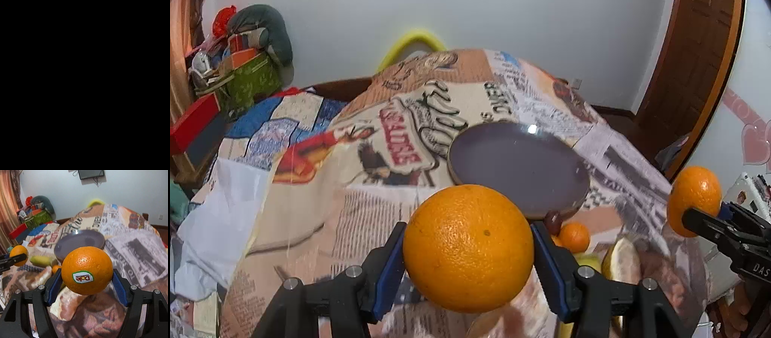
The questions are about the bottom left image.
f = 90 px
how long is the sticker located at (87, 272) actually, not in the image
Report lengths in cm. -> 2.0 cm.
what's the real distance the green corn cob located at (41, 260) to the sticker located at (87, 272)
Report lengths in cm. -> 23.7 cm.
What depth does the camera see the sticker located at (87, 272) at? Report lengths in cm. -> 8.3 cm.
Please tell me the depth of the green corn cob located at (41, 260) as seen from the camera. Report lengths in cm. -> 26.2 cm.
